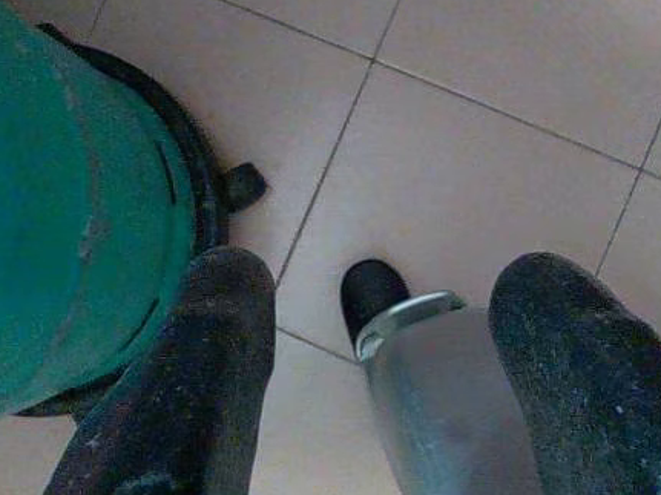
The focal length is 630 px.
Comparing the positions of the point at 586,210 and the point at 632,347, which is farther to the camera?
the point at 586,210

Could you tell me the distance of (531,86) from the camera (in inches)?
23.96

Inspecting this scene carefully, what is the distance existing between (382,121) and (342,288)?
17.3 cm

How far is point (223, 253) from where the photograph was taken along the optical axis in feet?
0.33

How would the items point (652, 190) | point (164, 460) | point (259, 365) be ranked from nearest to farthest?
point (164, 460)
point (259, 365)
point (652, 190)

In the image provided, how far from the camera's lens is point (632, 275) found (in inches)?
24.18

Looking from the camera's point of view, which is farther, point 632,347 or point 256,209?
point 256,209

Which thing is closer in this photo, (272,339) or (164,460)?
(164,460)

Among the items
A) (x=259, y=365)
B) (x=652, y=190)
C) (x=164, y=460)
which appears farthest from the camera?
(x=652, y=190)

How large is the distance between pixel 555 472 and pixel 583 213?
1.897 ft

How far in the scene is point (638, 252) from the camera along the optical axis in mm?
610

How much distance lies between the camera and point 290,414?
629mm

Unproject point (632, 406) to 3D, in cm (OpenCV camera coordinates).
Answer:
(3.2, 1.7, 6.4)

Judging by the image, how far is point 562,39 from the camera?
0.60 metres

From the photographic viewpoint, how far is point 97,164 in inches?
13.16

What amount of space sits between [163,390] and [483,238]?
1.897 ft

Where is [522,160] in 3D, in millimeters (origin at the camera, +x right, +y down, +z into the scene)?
(192, -88, 611)

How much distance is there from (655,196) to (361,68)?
322 mm

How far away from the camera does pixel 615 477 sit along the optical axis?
64 millimetres

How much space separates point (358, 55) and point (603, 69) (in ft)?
0.81

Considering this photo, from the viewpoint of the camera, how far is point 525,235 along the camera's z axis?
24.14 inches

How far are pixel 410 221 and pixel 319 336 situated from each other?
0.15 m

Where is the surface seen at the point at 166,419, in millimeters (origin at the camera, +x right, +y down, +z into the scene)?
(-16, 17, 62)
